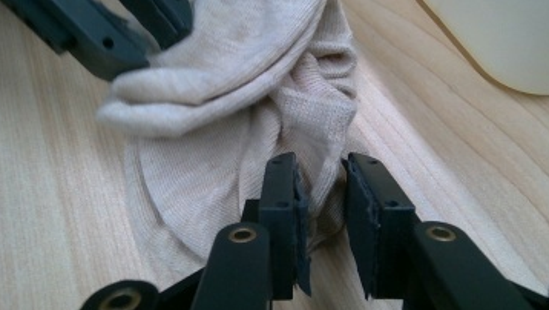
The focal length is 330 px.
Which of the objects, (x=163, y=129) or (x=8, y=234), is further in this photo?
(x=8, y=234)

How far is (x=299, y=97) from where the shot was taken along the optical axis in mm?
93

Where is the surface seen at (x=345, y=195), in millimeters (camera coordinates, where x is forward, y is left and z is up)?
(90, -19, -11)

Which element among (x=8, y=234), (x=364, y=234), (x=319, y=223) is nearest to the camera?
(x=364, y=234)

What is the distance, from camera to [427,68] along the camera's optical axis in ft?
0.449

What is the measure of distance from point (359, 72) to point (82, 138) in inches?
4.40

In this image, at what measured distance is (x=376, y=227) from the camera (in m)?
0.068

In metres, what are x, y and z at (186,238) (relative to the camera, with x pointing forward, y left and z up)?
(0.094, 0.024, -0.023)

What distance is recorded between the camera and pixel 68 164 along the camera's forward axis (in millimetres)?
125

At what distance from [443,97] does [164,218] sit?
11.3 cm

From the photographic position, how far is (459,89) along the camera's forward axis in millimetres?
132

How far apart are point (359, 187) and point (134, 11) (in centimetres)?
10.0

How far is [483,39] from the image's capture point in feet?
0.408

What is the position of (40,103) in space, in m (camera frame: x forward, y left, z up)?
(0.137, 0.093, 0.020)

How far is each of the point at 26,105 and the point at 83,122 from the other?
2.6 cm

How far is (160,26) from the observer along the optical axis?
10.6 centimetres

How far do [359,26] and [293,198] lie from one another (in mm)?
107

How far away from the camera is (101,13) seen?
98 millimetres

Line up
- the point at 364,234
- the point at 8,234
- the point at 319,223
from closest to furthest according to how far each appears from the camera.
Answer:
the point at 364,234, the point at 319,223, the point at 8,234

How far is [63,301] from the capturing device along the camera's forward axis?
0.104 m

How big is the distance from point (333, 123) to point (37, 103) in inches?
4.74

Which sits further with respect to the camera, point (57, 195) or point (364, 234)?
point (57, 195)
